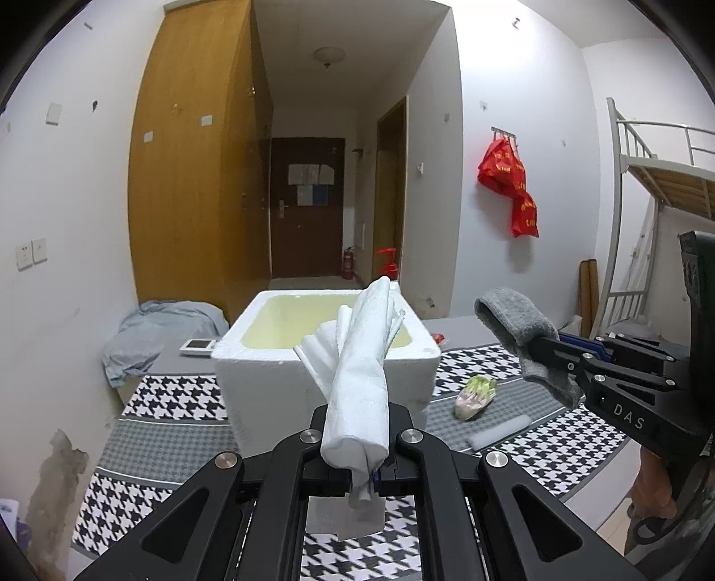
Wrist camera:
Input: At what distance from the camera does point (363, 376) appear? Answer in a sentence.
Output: The camera's distance to point (363, 376) comes out to 8.1 centimeters.
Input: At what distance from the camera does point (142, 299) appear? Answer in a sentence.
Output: The camera's distance to point (142, 299) comes out to 123.2 centimeters.
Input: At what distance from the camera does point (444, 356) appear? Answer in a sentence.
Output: The camera's distance to point (444, 356) comes out to 50.9 centimeters.
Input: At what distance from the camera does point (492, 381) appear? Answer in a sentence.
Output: The camera's distance to point (492, 381) comes out to 38.6 centimeters.
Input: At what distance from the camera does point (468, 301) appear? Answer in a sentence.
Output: The camera's distance to point (468, 301) comes out to 157.8 centimeters.
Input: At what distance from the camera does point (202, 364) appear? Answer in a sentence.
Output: The camera's distance to point (202, 364) comes out to 44.9 centimeters.
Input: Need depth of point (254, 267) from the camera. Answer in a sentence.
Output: The depth of point (254, 267) is 240.9 centimeters.
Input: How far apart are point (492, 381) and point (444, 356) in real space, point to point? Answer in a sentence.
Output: The segment joining point (492, 381) and point (444, 356) has a length of 13.3 centimeters.
